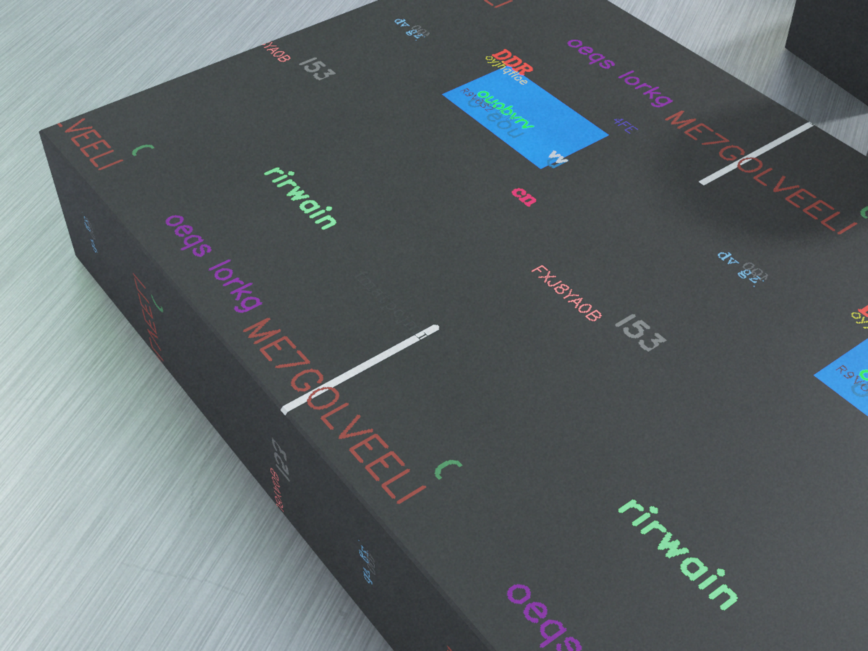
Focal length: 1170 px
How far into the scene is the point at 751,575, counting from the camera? The range from the camera to the point at 751,575 is 25.3 cm.
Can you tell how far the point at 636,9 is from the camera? Relative to the camera, the point at 636,9 sits at a depth of 52.0 cm.
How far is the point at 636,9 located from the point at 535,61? Measured in 3D, the distance from the point at 636,9 to the point at 535,61 is 14.8 cm.
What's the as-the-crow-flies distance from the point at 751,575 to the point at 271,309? The real-world distance between the point at 751,575 and the point at 271,309 is approximately 13.9 cm.
